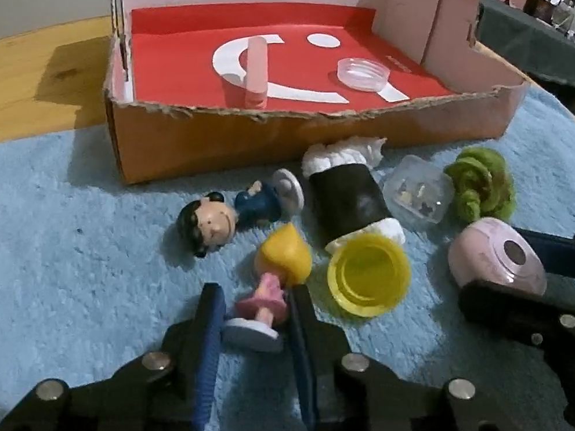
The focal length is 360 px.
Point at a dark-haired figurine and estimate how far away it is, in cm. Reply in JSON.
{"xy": [207, 223], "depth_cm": 13.2}
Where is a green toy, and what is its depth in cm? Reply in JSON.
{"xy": [484, 191], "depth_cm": 14.1}
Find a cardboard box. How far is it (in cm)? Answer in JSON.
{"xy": [423, 3], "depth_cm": 27.8}
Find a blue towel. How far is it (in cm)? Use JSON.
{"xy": [17, 267], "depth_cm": 12.5}
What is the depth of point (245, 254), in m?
0.143
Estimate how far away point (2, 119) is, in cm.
20.5
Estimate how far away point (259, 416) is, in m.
0.099
